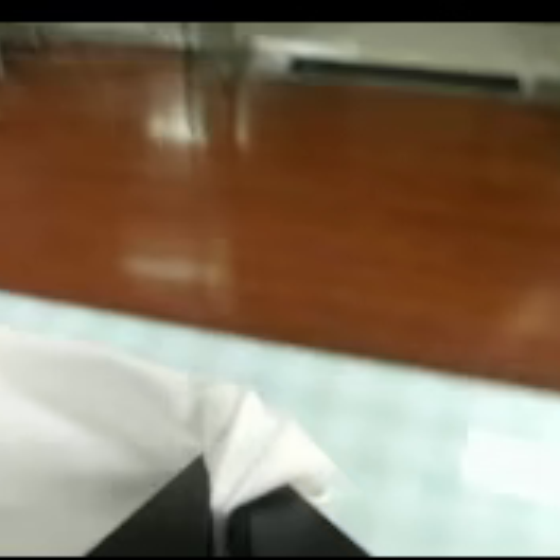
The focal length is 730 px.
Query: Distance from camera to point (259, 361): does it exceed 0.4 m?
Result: yes
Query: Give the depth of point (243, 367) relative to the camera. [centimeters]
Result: Its depth is about 90.2 cm.
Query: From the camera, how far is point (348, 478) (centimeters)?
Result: Roughly 78.6 cm.
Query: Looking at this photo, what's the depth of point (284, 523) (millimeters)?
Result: About 145 mm from the camera.
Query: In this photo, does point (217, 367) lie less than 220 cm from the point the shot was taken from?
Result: yes
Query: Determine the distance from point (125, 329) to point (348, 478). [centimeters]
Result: roughly 35.5 cm
